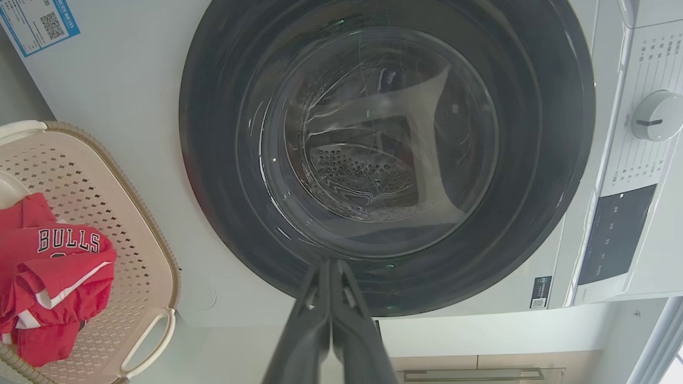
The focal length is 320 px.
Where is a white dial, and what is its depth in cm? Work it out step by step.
Location: (663, 110)
Opposite edges: (655, 140), (666, 90)
Size in the image = sqrt((666 - 655)^2 + (140 - 90)^2) = 51 px
Actual size ≈ 4.4 cm
Depth = focal length * actual size / size in the image = 320 * 4.4 / 51 = 27.6 cm
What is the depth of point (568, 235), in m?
0.348
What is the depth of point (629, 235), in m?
0.347
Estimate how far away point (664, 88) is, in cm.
25.7
